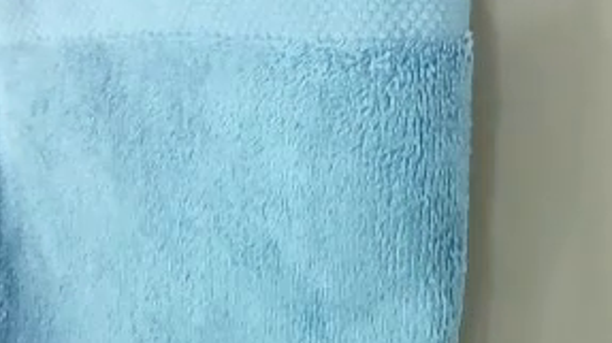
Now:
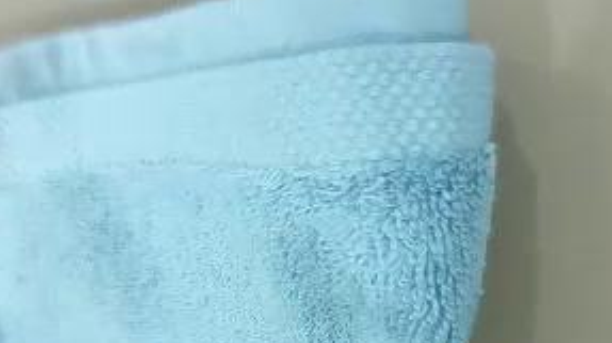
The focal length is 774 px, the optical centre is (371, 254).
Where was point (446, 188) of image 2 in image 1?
moved
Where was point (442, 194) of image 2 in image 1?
moved
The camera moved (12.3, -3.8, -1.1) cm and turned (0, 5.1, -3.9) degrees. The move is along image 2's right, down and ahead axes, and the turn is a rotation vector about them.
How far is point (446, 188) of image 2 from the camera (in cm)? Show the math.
Match in image 1: it moved, so can't triangulate
Estimated depth ≈ 12.6 cm
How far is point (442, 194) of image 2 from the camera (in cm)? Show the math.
Match in image 1: it moved, so can't triangulate
Estimated depth ≈ 12.6 cm
